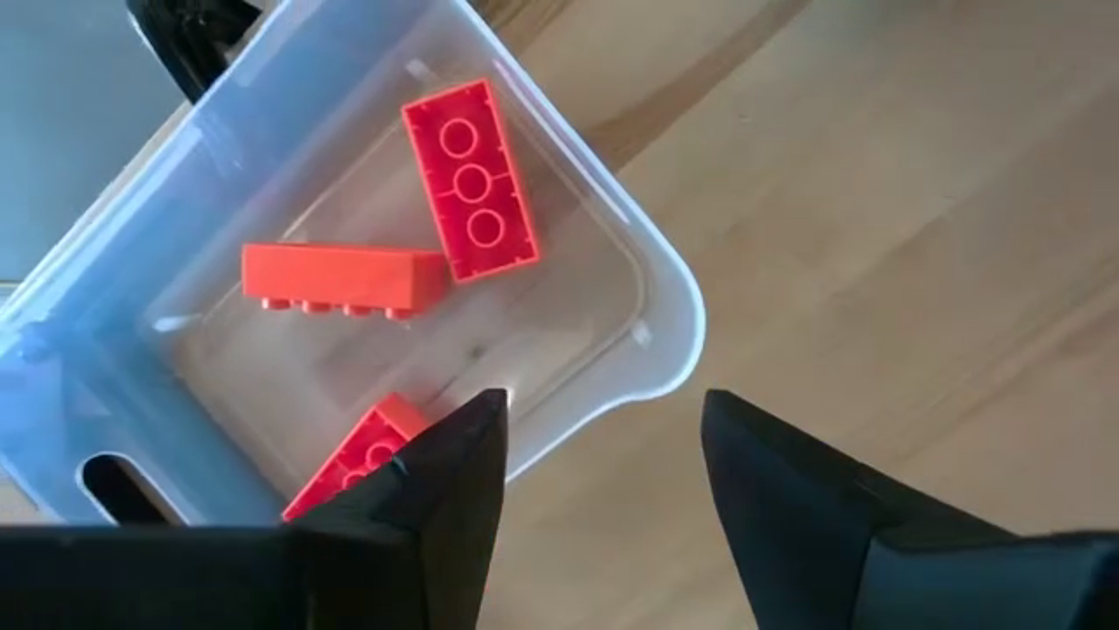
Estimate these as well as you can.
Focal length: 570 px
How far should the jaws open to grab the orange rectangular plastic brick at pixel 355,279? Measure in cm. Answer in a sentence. The orange rectangular plastic brick at pixel 355,279 has a width of 2.2 centimeters.
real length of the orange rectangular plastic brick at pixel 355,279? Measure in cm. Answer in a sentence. Tip to tip, the orange rectangular plastic brick at pixel 355,279 measures about 7.3 centimeters.
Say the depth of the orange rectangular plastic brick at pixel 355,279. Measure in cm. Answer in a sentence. From where the picture was taken, the orange rectangular plastic brick at pixel 355,279 is about 19.5 centimeters away.
